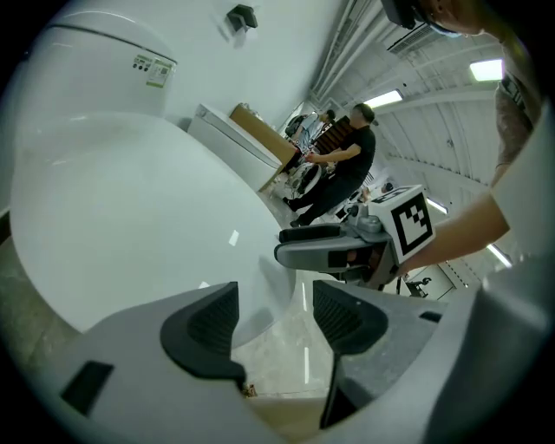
Query: What's the distance from my viewpoint to the spot at pixel (330, 335)? No need to be exact. Reply in plain English.
Result: That's 6cm.
Query: how far is the spot at pixel (270, 134) from the spot at pixel (182, 120) in real life
No need to be exact. Reply in plain English.
Result: roughly 86cm
Query: Please tell me the depth of the spot at pixel (392, 275) as seen from the camera. No need to be exact. Reply in plain English.
Result: About 11cm from the camera.
Query: From the camera's point of view, is the spot at pixel (270, 134) more than 200cm away? (Y/N)
Result: N.
Query: how far away is the spot at pixel (182, 120) from the camera in this shot
No need to be exact. Reply in plain English.
Result: Approximately 66cm.
